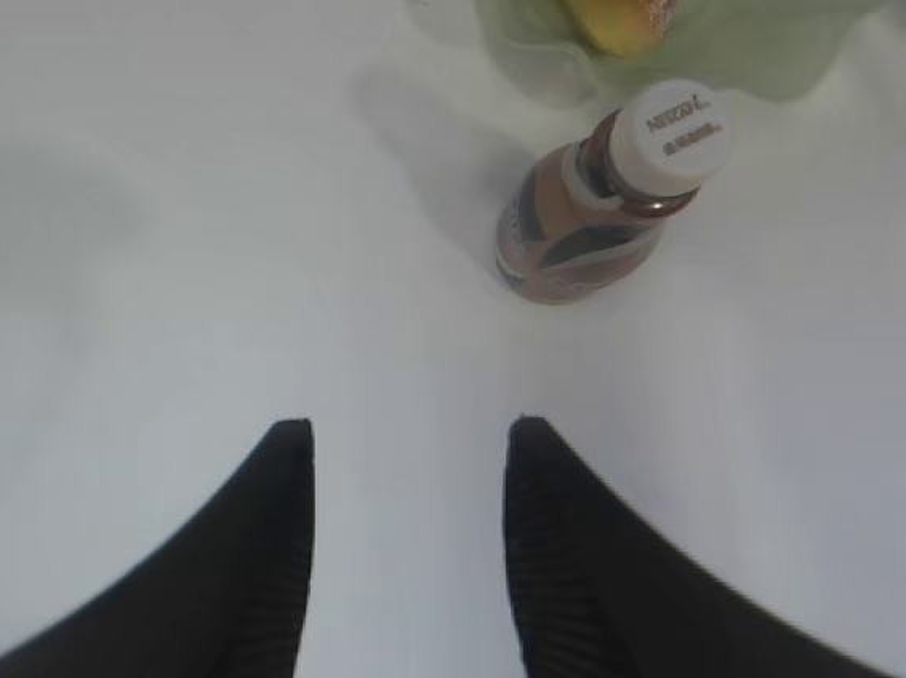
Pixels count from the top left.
How far to the left or right of where the gripper is pointing is the bottle?
Answer:
Right by 62mm
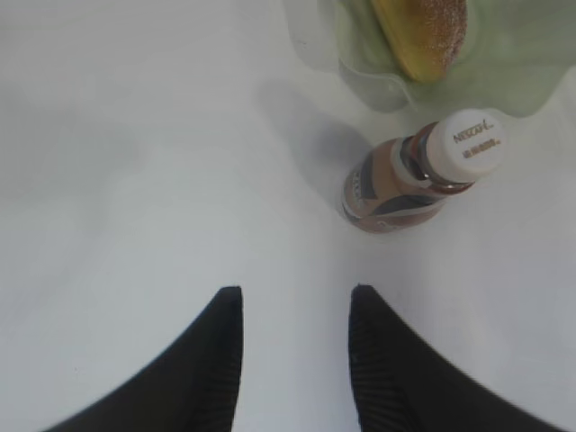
How far to the left or right of where the gripper is pointing is the bread?
Answer:
Right by 96mm
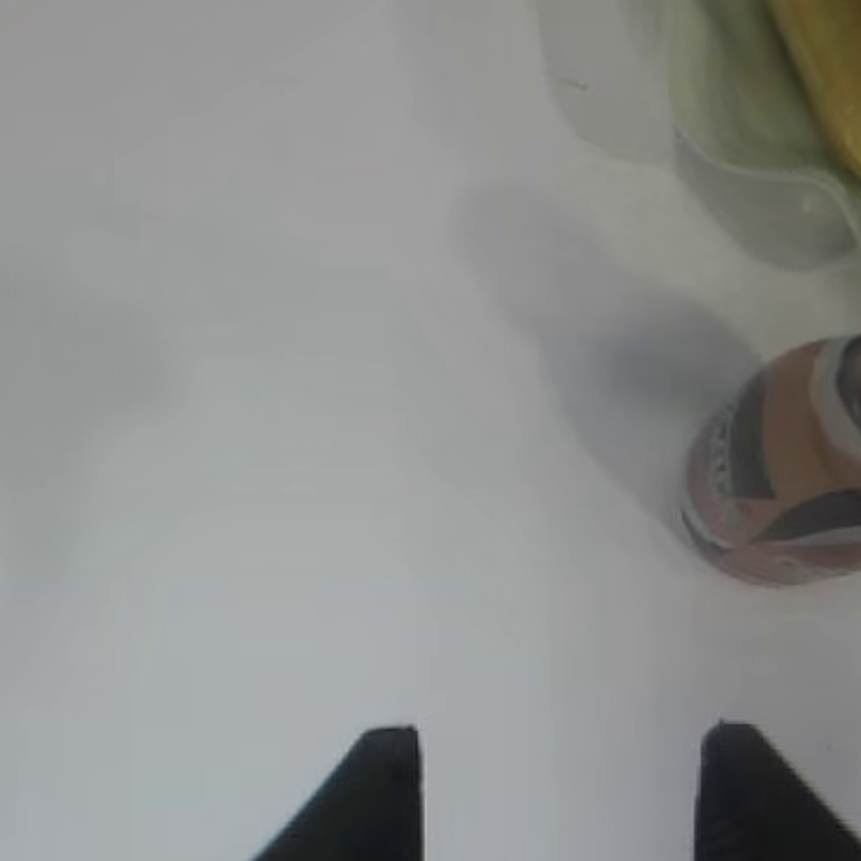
How far to the left or right of where the gripper is pointing is the bottle?
Answer:
Right by 61mm
